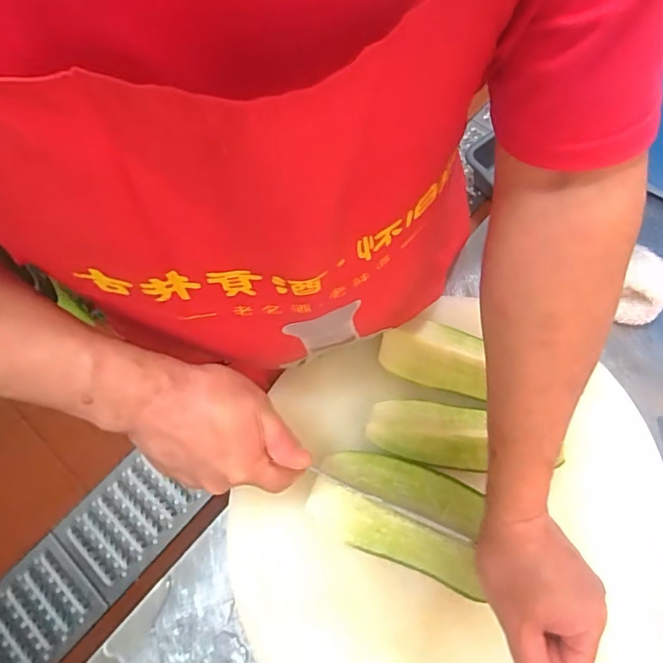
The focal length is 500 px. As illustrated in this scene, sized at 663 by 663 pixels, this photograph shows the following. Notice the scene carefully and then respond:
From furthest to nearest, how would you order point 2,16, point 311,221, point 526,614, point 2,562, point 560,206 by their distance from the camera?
point 2,562
point 526,614
point 560,206
point 311,221
point 2,16

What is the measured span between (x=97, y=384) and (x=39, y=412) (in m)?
1.351

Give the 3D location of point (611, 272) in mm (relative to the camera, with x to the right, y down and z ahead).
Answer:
(172, -36, 282)

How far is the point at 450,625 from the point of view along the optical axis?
0.454 metres

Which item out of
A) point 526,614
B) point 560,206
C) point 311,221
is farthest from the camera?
point 526,614

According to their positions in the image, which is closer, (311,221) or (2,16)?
(2,16)

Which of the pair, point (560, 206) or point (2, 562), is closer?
point (560, 206)

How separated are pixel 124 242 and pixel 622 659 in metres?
0.506

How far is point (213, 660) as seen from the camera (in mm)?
528

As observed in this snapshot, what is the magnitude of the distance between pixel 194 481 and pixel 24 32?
0.976 feet

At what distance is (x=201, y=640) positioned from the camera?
536mm

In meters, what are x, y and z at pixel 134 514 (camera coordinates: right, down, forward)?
(-0.469, 0.442, 1.387)

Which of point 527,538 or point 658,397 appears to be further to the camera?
point 658,397

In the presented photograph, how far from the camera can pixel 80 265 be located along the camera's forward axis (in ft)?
0.941

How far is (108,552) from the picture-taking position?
137.4cm

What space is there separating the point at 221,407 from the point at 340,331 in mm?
101

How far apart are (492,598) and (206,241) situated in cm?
29.6

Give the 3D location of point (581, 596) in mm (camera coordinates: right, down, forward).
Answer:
(167, 174, 325)

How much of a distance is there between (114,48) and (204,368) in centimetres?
24.5

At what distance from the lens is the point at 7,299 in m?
0.325

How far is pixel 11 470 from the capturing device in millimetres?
1629

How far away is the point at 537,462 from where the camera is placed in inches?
12.96

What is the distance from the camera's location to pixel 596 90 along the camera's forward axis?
22.0cm
